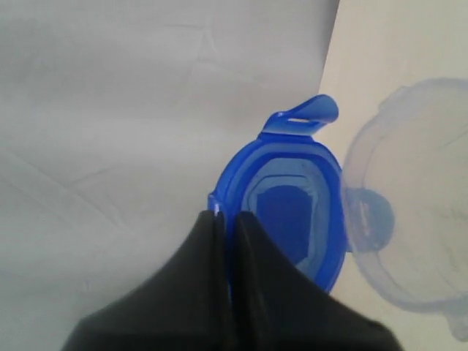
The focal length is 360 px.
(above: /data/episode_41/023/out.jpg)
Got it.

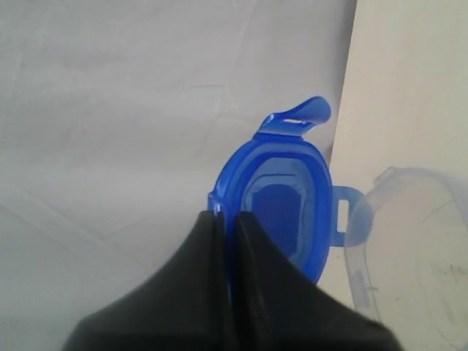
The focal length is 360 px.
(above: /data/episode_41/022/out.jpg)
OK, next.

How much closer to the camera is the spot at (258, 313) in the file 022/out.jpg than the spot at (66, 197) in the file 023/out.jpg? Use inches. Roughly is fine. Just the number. 15
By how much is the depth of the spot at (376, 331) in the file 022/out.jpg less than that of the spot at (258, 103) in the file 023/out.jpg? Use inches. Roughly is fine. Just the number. 18
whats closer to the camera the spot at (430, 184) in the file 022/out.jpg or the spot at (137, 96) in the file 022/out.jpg spot at (430, 184) in the file 022/out.jpg
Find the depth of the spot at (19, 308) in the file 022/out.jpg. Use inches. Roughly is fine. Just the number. 18
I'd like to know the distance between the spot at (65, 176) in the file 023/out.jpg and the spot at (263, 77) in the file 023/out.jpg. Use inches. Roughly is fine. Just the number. 11
